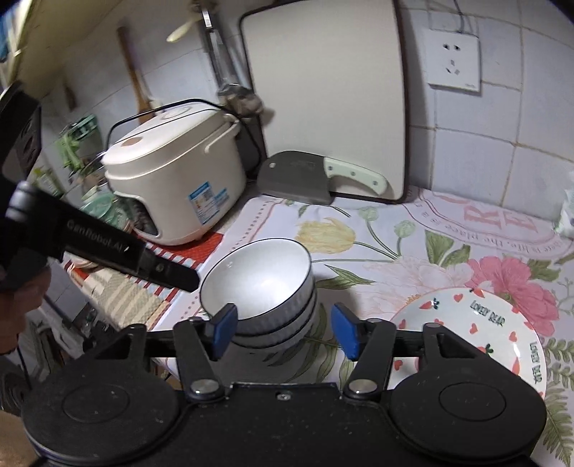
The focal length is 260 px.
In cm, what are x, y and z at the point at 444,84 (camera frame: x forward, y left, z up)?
(29.0, -24.3, 24.7)

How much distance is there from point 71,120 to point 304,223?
4.087 feet

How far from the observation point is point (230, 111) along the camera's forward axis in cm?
42.7

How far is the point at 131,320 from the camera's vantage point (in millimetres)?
375

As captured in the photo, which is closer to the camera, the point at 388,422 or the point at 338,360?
the point at 388,422

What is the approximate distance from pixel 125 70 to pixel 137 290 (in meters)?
0.628

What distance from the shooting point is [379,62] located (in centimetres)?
30.1

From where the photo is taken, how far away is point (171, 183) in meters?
0.383

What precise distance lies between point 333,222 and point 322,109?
0.190 meters

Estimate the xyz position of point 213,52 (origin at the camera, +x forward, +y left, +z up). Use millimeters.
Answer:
(401, 134, 379)

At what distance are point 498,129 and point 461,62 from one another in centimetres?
12.3

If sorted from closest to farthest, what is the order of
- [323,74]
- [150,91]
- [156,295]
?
[323,74] → [156,295] → [150,91]

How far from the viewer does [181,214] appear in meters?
0.421

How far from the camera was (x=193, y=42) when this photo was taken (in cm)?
41.9

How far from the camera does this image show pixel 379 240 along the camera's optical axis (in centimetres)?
38.4

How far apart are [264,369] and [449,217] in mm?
364

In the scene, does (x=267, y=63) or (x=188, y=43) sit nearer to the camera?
(x=267, y=63)

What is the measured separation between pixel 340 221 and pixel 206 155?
0.247m

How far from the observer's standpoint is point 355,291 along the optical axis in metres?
0.335

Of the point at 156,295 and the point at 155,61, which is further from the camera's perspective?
the point at 155,61

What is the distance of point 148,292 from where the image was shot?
415mm

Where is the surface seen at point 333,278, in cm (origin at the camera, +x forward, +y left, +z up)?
(35.6, -6.8, -4.1)

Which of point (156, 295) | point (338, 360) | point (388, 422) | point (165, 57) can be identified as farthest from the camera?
point (165, 57)
